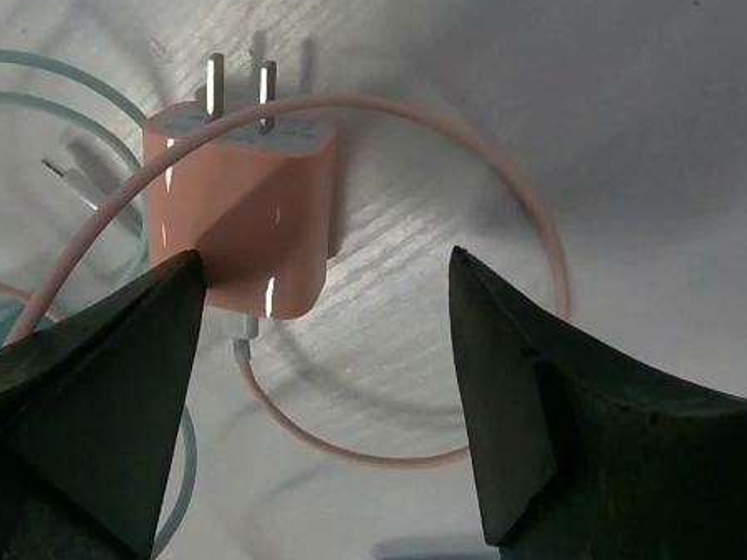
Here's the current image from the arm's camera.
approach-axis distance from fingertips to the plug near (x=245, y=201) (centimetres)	0.7
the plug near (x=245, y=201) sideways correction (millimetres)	left 17
